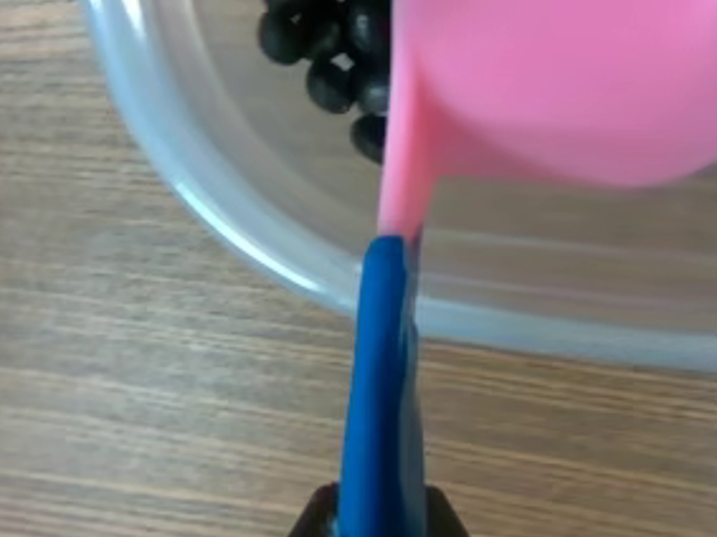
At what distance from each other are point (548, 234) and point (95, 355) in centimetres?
12.0

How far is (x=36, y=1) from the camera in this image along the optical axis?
0.567ft

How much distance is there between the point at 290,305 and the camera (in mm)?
190

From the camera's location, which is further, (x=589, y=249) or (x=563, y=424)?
(x=563, y=424)

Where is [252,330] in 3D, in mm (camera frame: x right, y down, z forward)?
(-25, 14, 196)

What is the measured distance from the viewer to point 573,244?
0.163 m

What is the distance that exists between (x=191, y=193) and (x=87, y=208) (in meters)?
0.110

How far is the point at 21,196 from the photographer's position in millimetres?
197

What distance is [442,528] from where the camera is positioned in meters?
0.081

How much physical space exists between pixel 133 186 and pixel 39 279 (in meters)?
0.041

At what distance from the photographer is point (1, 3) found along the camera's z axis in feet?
0.576

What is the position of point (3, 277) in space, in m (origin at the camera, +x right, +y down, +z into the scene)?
(-0.089, 0.002, 0.210)

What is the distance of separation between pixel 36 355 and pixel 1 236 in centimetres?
3.4

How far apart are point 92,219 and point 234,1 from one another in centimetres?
6.5

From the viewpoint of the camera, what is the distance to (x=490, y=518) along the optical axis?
0.201 meters

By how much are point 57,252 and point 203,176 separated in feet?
0.401

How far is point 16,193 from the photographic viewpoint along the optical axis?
197 millimetres

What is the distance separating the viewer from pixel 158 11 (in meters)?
0.089

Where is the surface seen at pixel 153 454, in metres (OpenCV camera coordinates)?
(-0.054, 0.049, 0.223)
